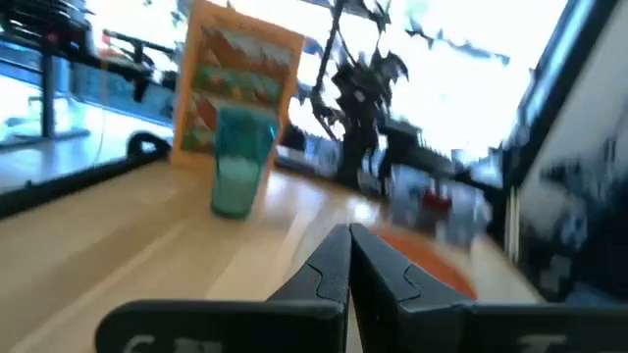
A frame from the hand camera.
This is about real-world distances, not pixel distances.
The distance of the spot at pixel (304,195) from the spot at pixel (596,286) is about 0.726 m.
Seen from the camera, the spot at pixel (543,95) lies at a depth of 0.659 m.
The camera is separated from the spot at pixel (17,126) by 2.588 m.
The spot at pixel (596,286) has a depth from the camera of 0.745 m.
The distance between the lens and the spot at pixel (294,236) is 0.491 m.
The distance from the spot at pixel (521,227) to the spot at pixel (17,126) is 3.521 m.
